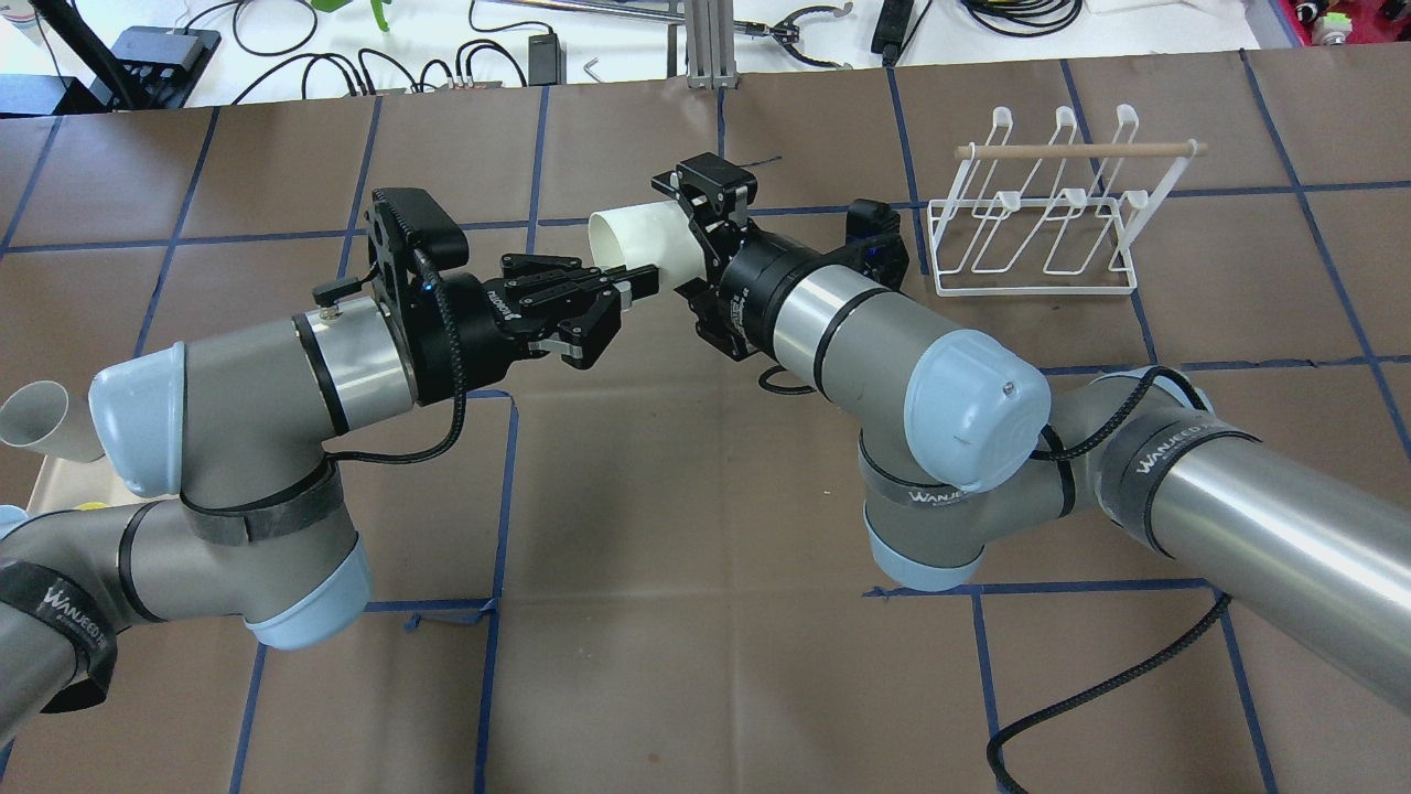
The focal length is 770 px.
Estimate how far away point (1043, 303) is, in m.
0.906
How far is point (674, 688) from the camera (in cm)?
75.1
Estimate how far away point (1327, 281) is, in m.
0.902
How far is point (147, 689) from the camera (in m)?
0.779
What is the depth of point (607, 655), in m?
0.768
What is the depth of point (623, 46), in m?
1.221
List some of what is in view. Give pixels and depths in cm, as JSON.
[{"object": "coiled black cable", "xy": [1014, 18], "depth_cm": 120.6}, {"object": "black power adapter", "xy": [545, 54], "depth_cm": 121.6}, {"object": "aluminium frame post", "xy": [710, 60], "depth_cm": 102.7}]
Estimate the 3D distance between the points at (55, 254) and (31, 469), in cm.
32.1
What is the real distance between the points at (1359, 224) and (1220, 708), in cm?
62.3
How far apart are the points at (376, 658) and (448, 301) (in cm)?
48.4
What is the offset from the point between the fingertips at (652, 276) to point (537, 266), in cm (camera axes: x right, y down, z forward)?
-8.0, -0.5, -1.5
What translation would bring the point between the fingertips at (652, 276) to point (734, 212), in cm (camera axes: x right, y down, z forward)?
5.9, -3.6, -4.5
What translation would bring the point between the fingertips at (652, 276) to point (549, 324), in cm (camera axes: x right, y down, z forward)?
-6.0, 4.2, -7.1
